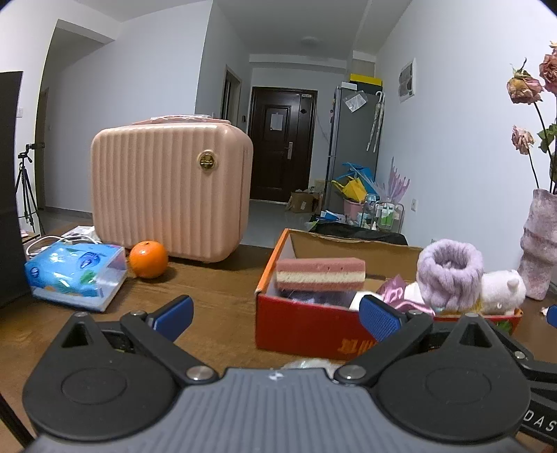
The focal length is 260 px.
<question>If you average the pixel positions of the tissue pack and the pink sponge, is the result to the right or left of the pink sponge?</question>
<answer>left</answer>
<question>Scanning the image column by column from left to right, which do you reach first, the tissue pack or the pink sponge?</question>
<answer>the tissue pack</answer>
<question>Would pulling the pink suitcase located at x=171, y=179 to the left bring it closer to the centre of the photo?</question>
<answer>no</answer>
